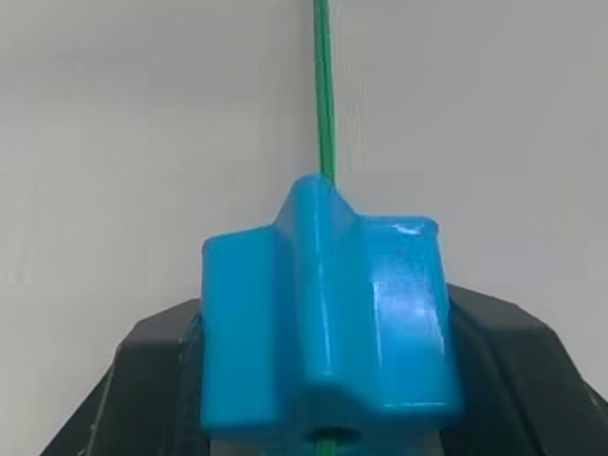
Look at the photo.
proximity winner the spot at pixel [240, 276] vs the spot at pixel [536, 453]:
the spot at pixel [536, 453]
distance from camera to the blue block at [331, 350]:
7.3 cm
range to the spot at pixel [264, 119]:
12.7 cm
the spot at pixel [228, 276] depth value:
8.9 cm
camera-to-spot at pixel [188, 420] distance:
7.2 cm
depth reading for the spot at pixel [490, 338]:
7.5 cm
